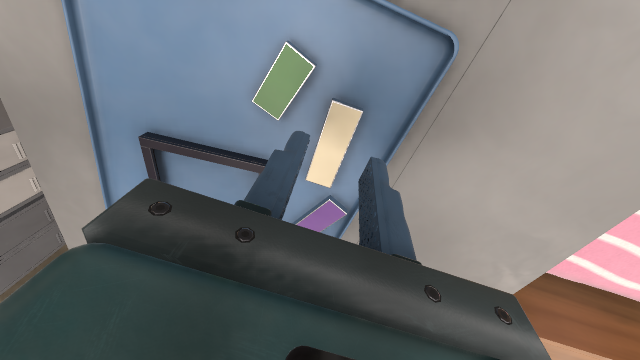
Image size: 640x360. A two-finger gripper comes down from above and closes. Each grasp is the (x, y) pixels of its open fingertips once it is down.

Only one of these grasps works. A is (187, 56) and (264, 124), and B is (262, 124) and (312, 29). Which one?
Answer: B

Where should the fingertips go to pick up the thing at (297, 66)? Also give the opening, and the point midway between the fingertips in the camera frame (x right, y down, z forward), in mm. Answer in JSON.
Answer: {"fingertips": [[256, 60], [309, 102]], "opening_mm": 48, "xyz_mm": [-27, -74, 183]}

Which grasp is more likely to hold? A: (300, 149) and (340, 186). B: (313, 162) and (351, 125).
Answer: A

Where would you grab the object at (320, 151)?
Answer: [[305, 136], [358, 153]]

